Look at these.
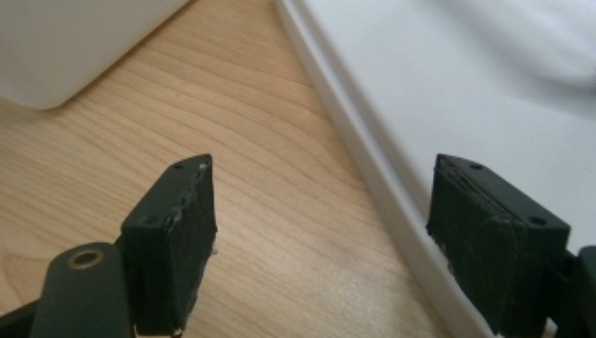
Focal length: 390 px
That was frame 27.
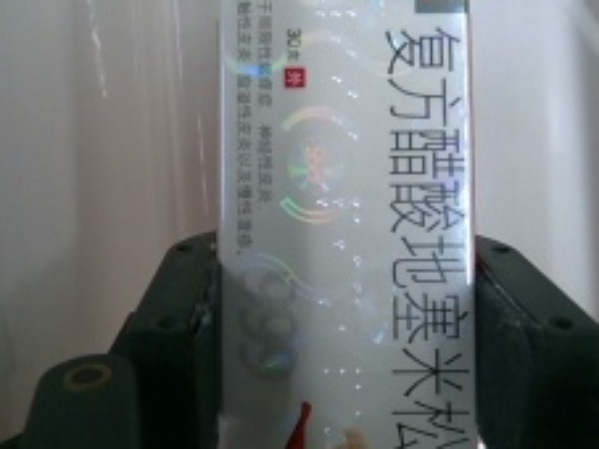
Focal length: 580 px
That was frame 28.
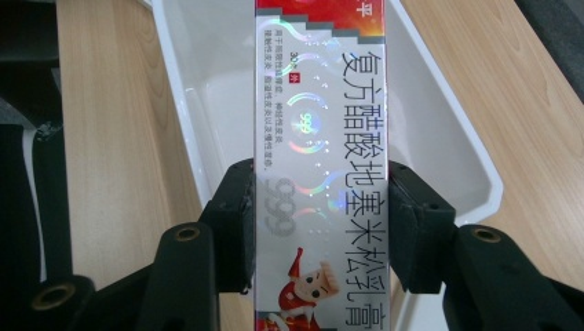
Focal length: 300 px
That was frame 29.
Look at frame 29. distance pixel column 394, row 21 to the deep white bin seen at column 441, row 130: 0.09 m.
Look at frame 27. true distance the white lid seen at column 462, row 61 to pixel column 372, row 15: 0.05 m.
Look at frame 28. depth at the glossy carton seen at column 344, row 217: 0.09 m.
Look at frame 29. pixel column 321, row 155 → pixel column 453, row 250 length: 0.04 m.
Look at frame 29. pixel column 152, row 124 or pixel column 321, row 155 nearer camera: Pixel column 321, row 155.
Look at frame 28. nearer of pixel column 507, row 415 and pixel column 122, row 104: Pixel column 507, row 415.
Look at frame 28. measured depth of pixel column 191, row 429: 0.07 m.
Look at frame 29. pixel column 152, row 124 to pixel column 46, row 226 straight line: 0.17 m.
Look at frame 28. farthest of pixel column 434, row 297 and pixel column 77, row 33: Pixel column 77, row 33.
